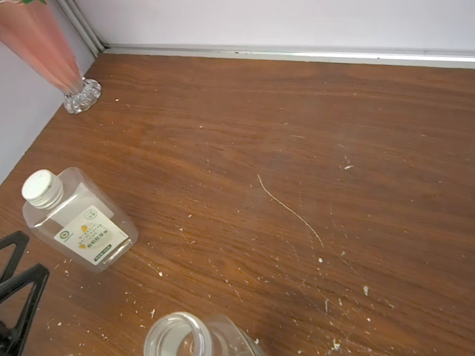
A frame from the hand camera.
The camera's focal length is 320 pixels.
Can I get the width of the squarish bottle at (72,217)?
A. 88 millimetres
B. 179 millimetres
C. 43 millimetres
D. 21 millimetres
A
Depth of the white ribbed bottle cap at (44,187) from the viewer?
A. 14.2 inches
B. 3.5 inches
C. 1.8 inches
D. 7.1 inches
A
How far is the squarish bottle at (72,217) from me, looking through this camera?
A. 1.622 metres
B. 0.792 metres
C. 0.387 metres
C
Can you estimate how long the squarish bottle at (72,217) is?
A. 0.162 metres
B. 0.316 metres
A
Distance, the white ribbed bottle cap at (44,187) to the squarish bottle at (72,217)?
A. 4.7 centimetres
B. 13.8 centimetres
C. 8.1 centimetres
A
